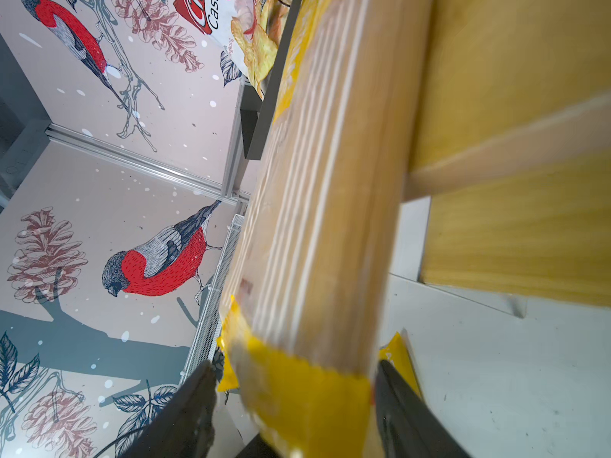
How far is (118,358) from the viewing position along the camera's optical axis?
0.648 meters

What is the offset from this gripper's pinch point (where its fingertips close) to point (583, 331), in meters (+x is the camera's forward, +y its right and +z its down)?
(0.184, 0.292, 0.051)

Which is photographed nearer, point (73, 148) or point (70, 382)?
point (70, 382)

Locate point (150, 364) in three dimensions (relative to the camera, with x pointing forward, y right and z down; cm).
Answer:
(67.0, -41.4, 33.7)

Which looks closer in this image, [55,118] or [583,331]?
[583,331]

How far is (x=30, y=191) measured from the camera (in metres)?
0.678

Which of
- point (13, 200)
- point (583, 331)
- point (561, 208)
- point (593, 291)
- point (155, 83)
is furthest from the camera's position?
point (13, 200)

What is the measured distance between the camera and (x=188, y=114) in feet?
2.061

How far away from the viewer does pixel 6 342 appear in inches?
22.72

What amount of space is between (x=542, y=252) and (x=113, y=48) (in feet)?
2.450

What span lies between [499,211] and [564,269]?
0.064 metres

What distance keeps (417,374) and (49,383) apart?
2.669ft

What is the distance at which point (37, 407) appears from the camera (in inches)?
22.27

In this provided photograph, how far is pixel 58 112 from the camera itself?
68.1cm

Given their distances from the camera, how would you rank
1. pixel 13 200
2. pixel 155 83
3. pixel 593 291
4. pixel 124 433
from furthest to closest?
pixel 13 200
pixel 124 433
pixel 155 83
pixel 593 291

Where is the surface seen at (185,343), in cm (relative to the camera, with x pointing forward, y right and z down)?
(71.5, -34.2, 30.2)

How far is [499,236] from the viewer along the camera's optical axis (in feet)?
0.722

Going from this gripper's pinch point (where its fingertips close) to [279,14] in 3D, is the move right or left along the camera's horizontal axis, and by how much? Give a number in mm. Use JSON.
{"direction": "left", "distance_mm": 26}

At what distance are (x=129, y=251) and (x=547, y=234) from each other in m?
0.877

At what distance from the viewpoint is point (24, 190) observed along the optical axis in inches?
26.49

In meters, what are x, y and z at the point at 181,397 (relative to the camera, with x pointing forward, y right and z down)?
(0.073, -0.035, 0.045)

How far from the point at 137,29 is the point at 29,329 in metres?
0.695

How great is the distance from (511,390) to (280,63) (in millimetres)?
458

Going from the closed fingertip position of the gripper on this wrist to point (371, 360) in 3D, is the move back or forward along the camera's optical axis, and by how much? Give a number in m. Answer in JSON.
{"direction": "back", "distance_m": 0.023}

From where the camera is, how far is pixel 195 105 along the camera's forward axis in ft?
1.974

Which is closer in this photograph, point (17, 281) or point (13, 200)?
point (17, 281)

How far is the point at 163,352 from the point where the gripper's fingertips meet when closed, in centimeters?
75.7
